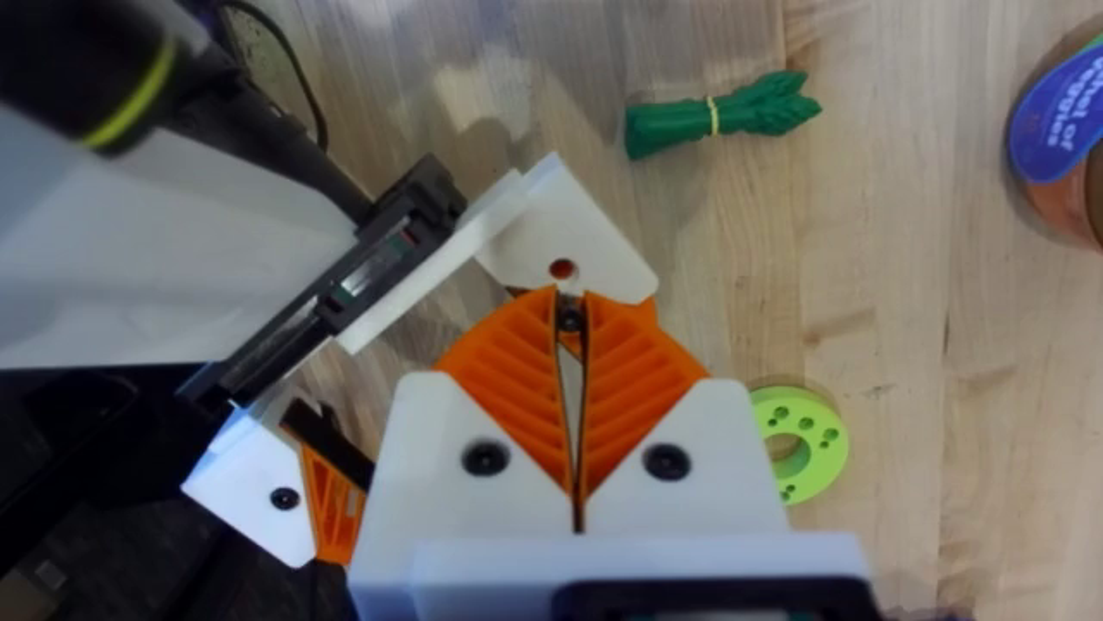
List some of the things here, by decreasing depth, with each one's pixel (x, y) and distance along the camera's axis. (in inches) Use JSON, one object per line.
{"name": "lime green ring", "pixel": [821, 456], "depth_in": 16.1}
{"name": "round container with purple label", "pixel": [1053, 131], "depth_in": 12.0}
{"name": "lime green ring", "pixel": [157, 75], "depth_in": 3.2}

